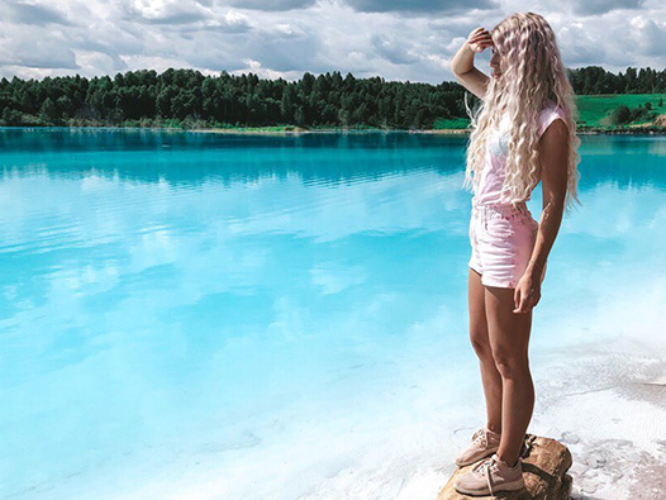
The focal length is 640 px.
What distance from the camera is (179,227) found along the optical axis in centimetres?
1652

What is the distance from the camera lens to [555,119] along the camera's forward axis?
270cm

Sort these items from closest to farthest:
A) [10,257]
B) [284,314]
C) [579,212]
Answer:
[284,314] → [10,257] → [579,212]

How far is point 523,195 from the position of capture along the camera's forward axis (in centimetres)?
281

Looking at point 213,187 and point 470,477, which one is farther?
point 213,187

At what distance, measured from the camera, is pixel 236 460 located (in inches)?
208

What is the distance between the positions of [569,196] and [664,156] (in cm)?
5342

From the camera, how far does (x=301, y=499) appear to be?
4.53 meters

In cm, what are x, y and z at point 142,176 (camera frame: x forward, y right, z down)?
(2996, -901, -348)

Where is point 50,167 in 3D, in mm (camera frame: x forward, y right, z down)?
(33675, -15123, -4401)

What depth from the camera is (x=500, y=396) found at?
135 inches

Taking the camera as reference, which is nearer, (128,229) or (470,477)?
(470,477)

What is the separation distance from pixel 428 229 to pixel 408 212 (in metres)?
2.90

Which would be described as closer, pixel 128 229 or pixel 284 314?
pixel 284 314

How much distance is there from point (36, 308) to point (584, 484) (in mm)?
8348

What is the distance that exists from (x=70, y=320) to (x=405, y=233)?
904 centimetres

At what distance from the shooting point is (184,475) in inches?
201

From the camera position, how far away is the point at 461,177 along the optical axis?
1258 inches

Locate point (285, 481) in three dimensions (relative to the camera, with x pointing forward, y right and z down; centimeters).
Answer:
(482, -36, 173)

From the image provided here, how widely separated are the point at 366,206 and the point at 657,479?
54.0ft

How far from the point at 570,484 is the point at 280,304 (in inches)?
264

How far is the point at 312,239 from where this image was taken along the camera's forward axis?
15.0 metres

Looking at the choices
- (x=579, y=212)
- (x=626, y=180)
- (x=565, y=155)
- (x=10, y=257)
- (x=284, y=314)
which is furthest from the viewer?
(x=626, y=180)
